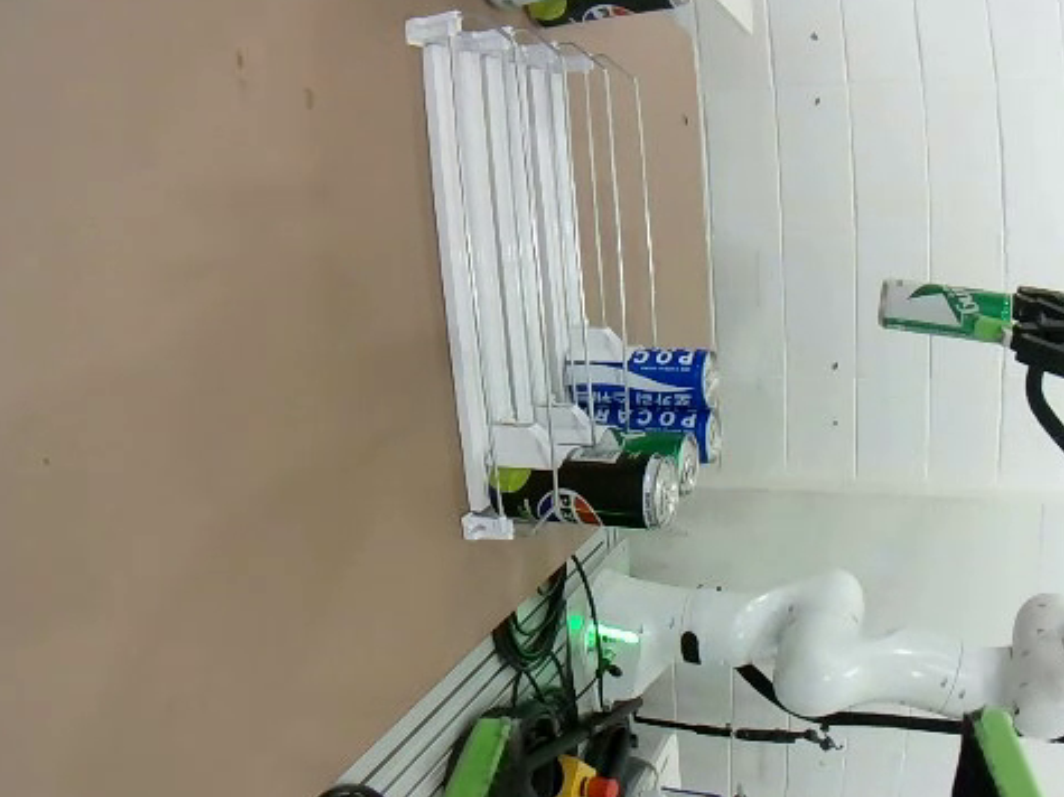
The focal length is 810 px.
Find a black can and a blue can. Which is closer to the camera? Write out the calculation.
Black can: pixel (612, 489), depth ≈ 56.4 cm
Blue can: pixel (666, 377), depth ≈ 70.1 cm
Depths: 56.4 < 70.1
Answer: black can
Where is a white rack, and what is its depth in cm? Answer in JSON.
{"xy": [507, 92], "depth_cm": 59.6}
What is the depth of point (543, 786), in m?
1.023
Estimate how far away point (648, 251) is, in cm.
92.7
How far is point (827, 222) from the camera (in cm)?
194.6
